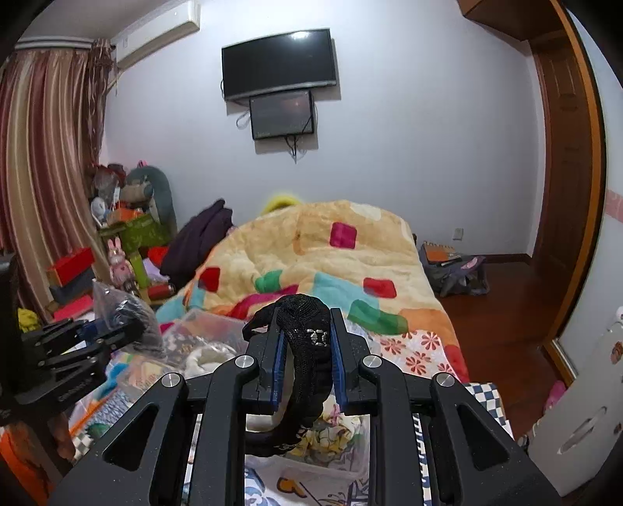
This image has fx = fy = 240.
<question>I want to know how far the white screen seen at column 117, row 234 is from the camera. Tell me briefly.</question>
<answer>I don't see any white screen in this image.</answer>
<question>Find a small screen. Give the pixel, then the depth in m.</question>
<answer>column 281, row 114, 1.28 meters</answer>
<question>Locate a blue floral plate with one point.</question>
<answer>I can't spot any blue floral plate.</answer>
